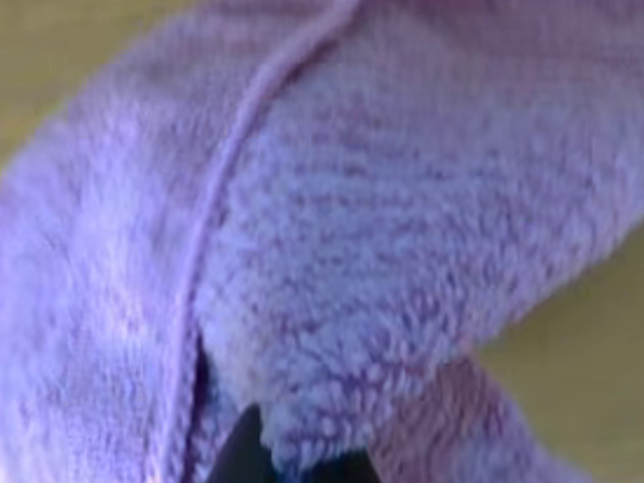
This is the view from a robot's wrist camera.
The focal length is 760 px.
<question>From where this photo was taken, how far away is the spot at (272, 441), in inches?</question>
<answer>About 3.1 inches from the camera.</answer>
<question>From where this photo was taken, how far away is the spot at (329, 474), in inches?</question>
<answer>About 3.1 inches from the camera.</answer>
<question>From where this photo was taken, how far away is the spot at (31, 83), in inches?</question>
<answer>About 12.6 inches from the camera.</answer>
